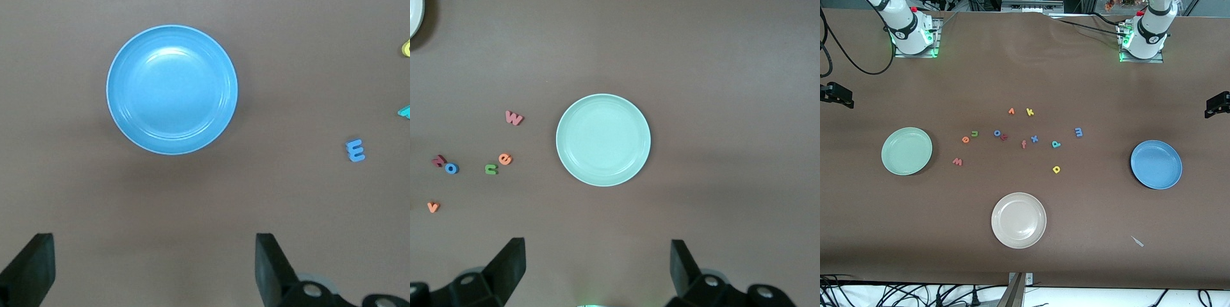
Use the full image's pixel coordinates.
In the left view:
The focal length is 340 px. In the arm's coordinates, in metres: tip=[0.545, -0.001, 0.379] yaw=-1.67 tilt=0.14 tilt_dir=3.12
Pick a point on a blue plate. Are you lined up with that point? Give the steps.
Blue plate: pixel (172, 89)
Spot straight below the gripper: (167, 96)
Error right in the image ~ 0.007 m
Error up in the image ~ 0.012 m
Image right, in the arm's axes = (cos(yaw), sin(yaw)) = (cos(-1.67), sin(-1.67)) = (-0.099, -0.995)
Image up, in the arm's axes = (-sin(yaw), cos(yaw)) = (0.995, -0.099)
Move = error right * image right + error up * image up = 0.007 * (-0.099, -0.995) + 0.012 * (0.995, -0.099) = (0.011, -0.008) m
Goal = tip + move = (0.545, -0.001) + (0.011, -0.008) = (0.556, -0.009) m
Distance to move = sqrt(0.011**2 + (-0.008)**2) = 0.014 m
Lined up (within 0.02 m)? 0.014 < 0.02, so yes
